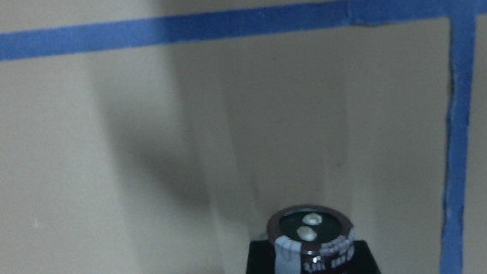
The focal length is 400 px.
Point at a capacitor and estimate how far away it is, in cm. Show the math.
Location: (311, 237)
Edge pixels: (275, 266), (348, 266)
Size in pixels = 348 − 275 = 73 px
Physical size ≈ 2.5 cm
Depth = focal length × physical size / size in pixels = 400 × 2.5 / 73 = 13.7 cm
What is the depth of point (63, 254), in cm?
17.4
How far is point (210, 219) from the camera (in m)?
0.171
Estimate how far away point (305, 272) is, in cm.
13.1
